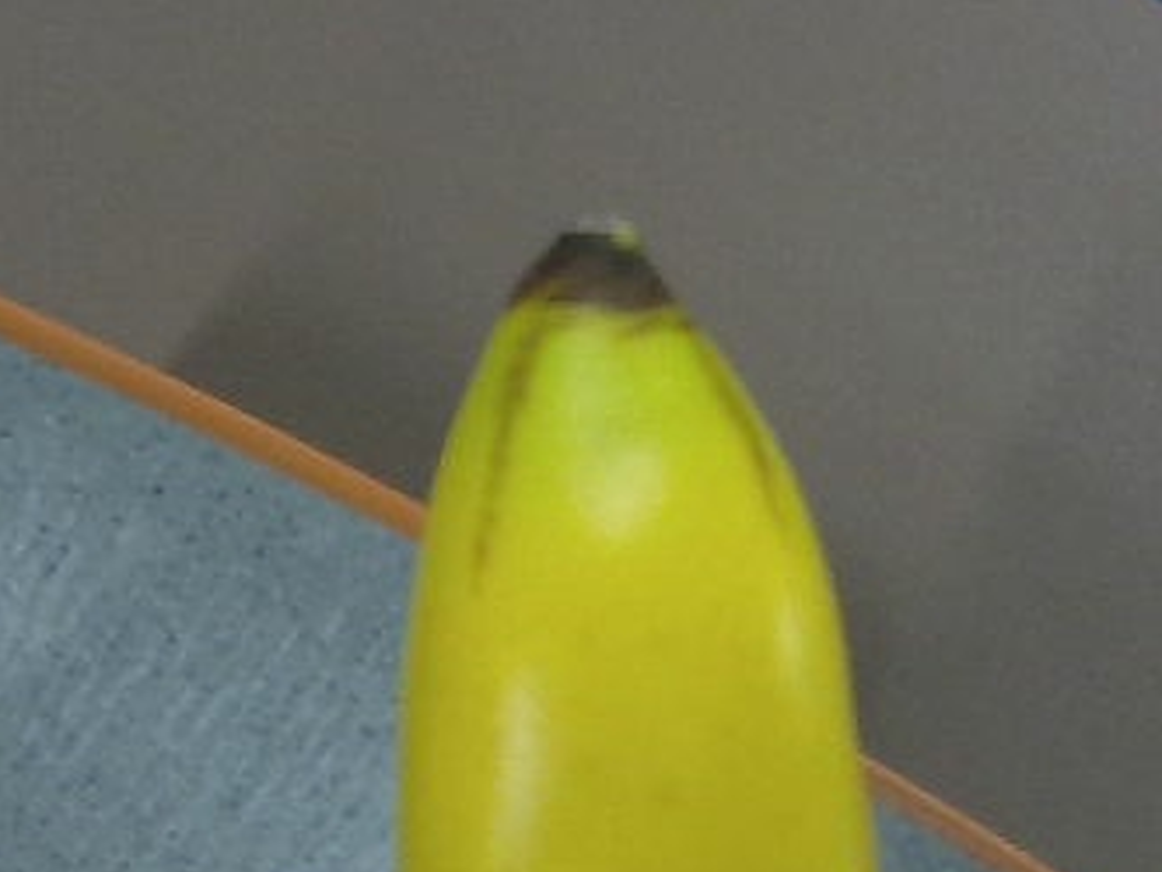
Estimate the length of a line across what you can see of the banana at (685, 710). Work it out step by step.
Physical size: about 3.7 cm
Edge pixels: (405, 720), (850, 705)
Apparent size = sqrt((850 - 405)^2 + (720 - 705)^2) = 445 px
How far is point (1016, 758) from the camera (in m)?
0.271
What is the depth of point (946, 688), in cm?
26.9
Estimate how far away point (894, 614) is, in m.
0.269
